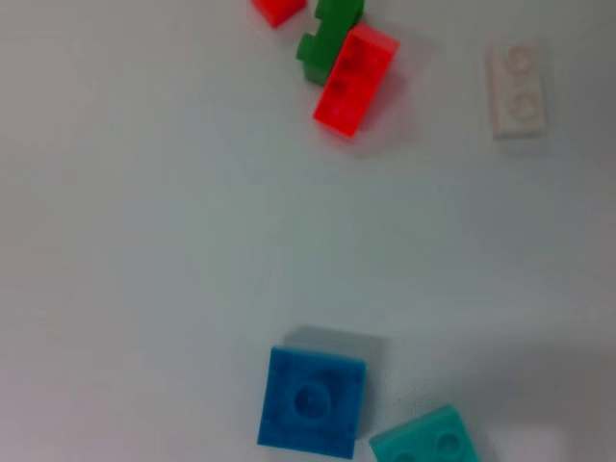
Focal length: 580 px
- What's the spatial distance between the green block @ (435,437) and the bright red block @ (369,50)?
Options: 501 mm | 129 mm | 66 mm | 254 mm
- 129 mm
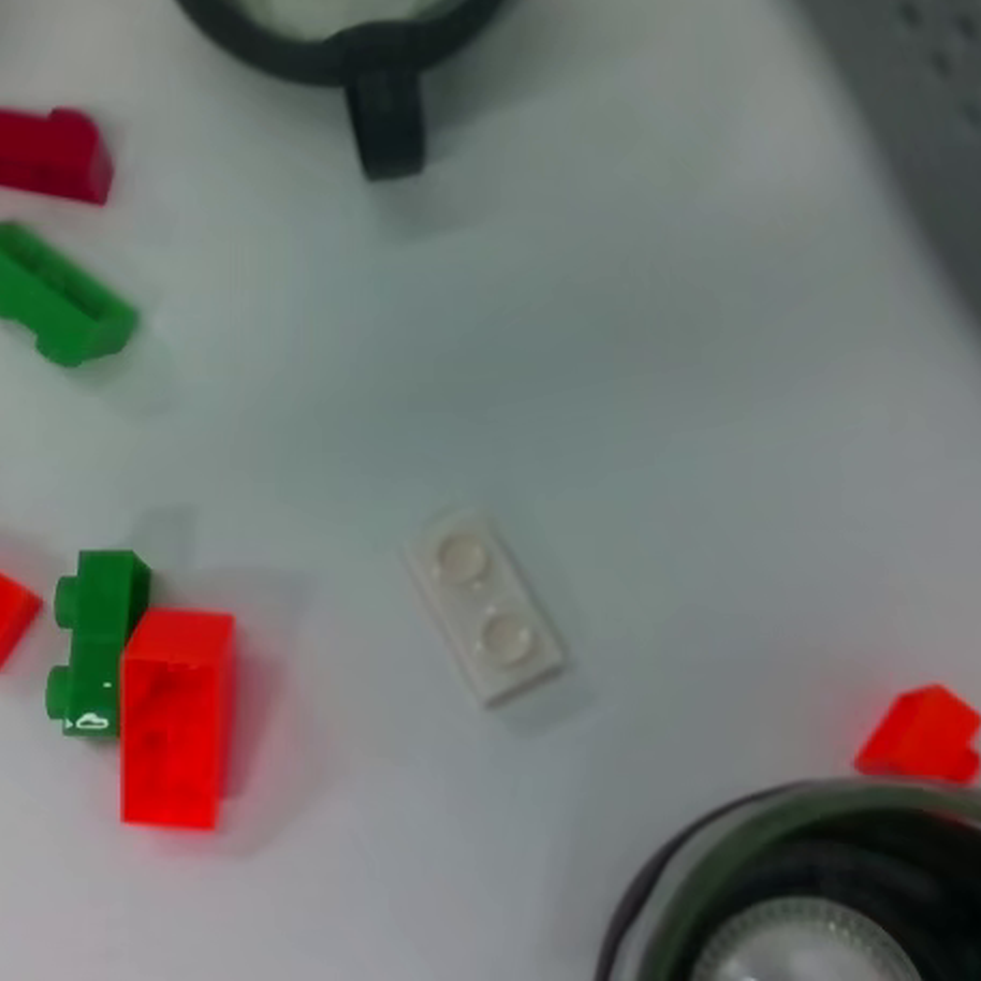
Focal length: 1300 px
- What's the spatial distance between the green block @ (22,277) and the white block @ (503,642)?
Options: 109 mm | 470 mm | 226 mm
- 109 mm
